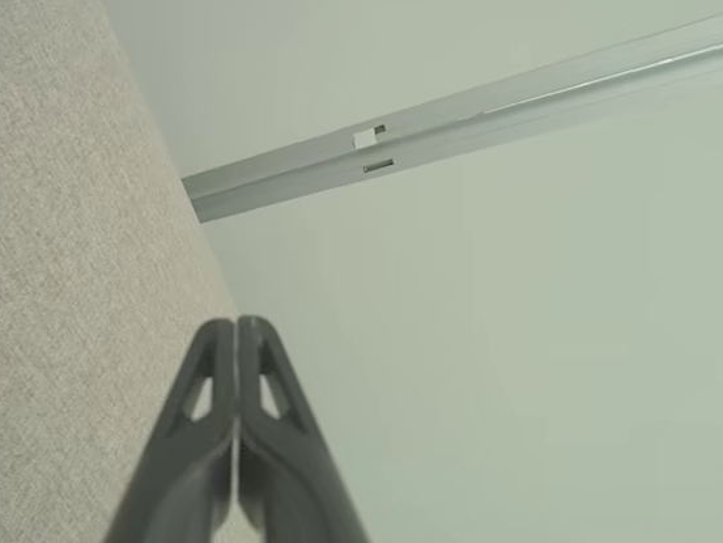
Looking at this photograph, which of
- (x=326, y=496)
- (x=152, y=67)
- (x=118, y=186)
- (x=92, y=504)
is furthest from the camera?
(x=152, y=67)

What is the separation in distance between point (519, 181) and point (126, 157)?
0.552 m

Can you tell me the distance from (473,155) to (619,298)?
0.274 metres

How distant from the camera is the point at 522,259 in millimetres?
847

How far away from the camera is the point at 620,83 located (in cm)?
74.2

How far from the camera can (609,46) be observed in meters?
0.716

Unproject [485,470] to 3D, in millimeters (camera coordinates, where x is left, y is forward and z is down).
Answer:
(-190, 1036, 307)

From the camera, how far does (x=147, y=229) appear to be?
1.106ft

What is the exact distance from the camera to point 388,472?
3.418 feet

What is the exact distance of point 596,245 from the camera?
83.9cm

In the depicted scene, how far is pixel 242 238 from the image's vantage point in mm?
823

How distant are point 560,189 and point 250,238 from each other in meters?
0.366

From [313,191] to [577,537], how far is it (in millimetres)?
740

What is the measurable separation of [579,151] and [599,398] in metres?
0.371

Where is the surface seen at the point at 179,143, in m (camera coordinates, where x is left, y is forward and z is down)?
(0.211, 0.744, -0.155)

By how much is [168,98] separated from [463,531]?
0.843 meters

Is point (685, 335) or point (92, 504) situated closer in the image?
point (92, 504)

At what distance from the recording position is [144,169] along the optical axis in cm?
36.0

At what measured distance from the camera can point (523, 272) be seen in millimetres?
857

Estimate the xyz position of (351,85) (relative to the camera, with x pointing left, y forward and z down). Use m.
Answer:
(0.011, 0.721, -0.203)

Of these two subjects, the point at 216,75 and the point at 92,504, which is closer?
the point at 92,504

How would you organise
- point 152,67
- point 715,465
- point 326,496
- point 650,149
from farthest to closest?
point 715,465, point 650,149, point 152,67, point 326,496
